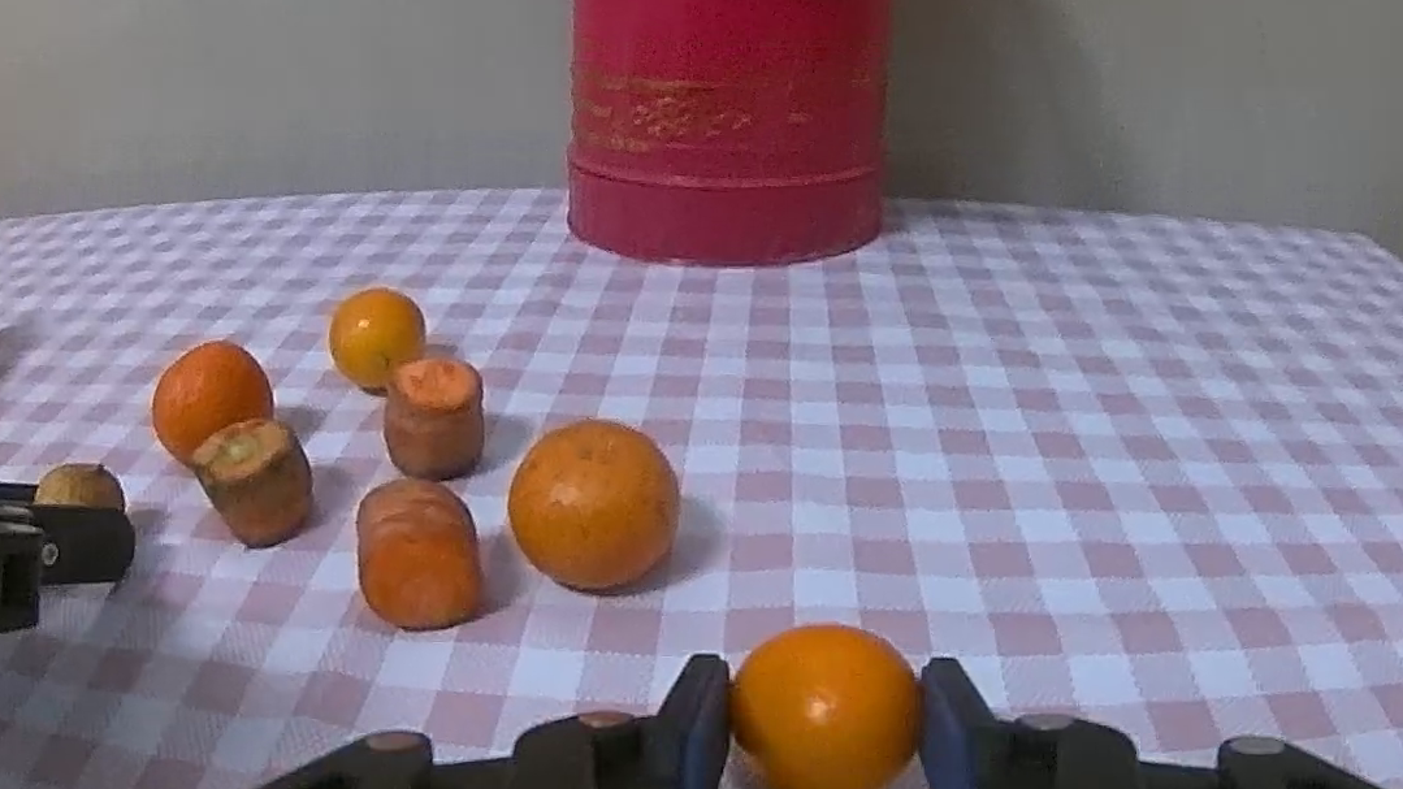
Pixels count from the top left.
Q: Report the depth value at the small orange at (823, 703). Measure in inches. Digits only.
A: 5.3
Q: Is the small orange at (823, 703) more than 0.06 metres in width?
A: no
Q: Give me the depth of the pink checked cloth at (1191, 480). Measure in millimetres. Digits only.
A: 281
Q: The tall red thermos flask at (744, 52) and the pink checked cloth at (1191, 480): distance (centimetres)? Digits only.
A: 24.2
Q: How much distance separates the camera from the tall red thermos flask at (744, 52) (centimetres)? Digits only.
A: 37.3
